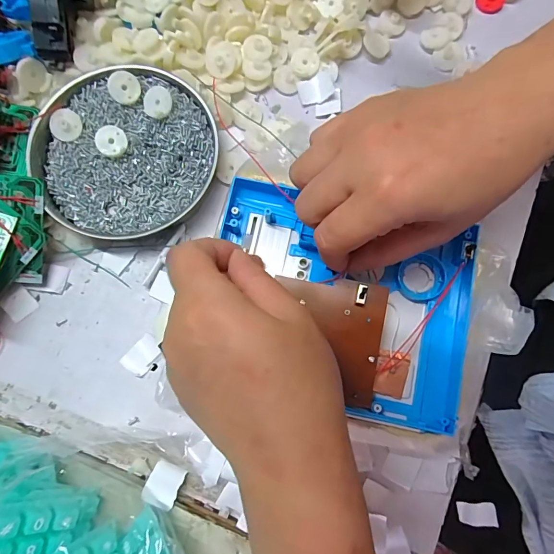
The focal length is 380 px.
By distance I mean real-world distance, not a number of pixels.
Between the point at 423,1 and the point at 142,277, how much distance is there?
1.076 ft

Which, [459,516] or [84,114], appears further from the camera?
[459,516]

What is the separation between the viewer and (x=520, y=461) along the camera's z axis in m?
0.307

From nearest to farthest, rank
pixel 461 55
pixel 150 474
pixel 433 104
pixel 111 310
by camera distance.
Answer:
1. pixel 433 104
2. pixel 150 474
3. pixel 111 310
4. pixel 461 55

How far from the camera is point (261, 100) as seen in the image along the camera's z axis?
31.3 cm

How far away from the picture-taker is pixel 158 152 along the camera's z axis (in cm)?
29.8

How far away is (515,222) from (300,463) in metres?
0.205

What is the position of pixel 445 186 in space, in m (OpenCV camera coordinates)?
(0.073, -0.039, 0.165)

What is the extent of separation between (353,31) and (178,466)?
355 mm

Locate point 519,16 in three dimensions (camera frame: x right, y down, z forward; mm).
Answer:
(208, -223, 327)

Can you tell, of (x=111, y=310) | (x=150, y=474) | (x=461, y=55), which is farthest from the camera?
(x=461, y=55)

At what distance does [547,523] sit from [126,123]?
17.65 inches

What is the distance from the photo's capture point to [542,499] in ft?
0.967

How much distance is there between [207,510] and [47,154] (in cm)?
28.4

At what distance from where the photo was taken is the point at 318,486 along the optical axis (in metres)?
0.146

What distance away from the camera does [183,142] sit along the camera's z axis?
11.51 inches

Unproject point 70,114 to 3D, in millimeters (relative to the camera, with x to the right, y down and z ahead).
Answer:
(-156, -123, 288)

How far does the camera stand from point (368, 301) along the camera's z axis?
0.781ft

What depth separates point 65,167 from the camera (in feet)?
0.956

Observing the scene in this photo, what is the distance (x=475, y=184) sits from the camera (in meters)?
0.168

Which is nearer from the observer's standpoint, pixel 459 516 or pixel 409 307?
pixel 409 307

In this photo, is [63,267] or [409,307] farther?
[63,267]
